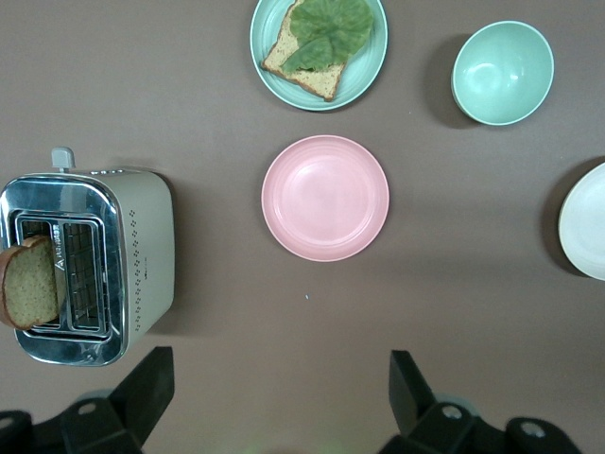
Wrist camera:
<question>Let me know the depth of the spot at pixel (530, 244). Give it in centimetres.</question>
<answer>Close to 59.0 cm.</answer>
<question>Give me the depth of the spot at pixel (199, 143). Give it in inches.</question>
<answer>It's roughly 23.0 in from the lens.</answer>
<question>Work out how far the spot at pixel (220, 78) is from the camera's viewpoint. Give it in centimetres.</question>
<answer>Approximately 56.2 cm.</answer>
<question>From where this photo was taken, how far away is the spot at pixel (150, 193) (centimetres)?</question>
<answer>52.2 cm or so.</answer>
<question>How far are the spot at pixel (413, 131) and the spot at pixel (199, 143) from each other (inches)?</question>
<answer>Around 13.2 in, point to point.</answer>
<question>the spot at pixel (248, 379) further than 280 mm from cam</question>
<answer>Yes</answer>
